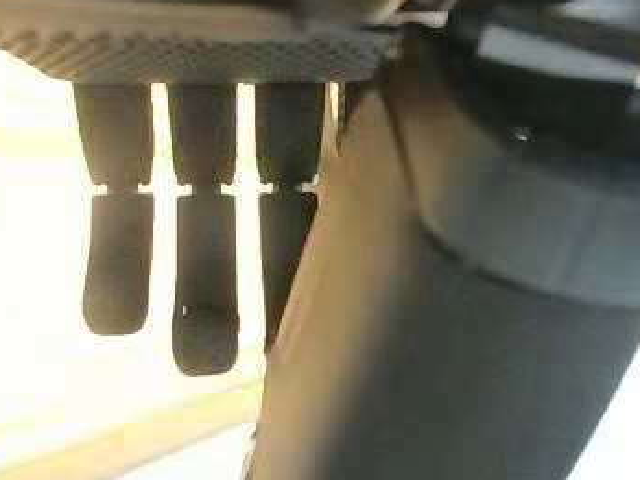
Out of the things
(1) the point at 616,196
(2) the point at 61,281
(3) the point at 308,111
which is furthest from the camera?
(2) the point at 61,281

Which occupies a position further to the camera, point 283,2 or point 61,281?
point 61,281

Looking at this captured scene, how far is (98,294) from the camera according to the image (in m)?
0.132

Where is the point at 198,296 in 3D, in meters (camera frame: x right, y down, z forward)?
(-0.029, 0.013, 0.128)

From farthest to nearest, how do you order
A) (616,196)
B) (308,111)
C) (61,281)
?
1. (61,281)
2. (308,111)
3. (616,196)

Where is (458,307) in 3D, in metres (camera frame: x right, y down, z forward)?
(0.013, 0.006, 0.055)

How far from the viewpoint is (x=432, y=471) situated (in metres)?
0.063

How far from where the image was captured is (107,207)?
13.2 centimetres

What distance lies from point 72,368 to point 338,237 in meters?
0.585

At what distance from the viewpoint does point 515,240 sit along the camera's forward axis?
0.169ft

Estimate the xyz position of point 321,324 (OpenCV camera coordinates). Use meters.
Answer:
(0.000, 0.010, 0.064)

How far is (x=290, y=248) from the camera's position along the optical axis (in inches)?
4.92

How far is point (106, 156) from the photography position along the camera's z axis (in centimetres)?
12.3

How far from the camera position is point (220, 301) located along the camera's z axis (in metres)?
0.129

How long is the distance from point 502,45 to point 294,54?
3.4 cm

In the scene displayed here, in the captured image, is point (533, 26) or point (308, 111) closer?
point (533, 26)

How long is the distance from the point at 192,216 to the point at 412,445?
3.25 inches

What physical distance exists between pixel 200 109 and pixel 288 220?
0.103 feet

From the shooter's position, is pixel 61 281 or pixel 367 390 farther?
pixel 61 281

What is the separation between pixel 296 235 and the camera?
126 mm

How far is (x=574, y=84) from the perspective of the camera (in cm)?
5.5

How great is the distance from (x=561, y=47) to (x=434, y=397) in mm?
36

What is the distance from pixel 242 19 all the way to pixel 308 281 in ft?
0.101
